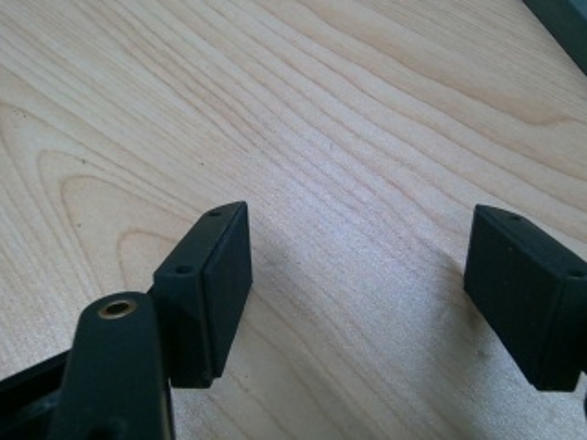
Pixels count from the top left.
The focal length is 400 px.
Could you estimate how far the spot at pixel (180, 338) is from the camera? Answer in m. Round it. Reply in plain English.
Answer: The camera sees the spot at pixel (180, 338) at a depth of 0.07 meters.
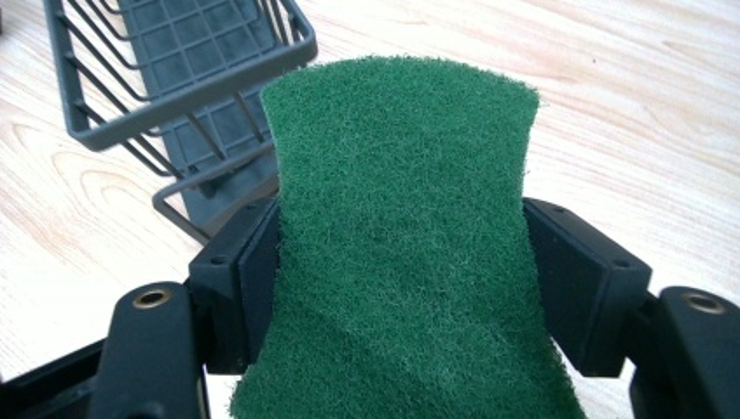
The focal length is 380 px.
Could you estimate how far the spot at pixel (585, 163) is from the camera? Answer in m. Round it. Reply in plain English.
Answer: The camera sees the spot at pixel (585, 163) at a depth of 0.23 meters.
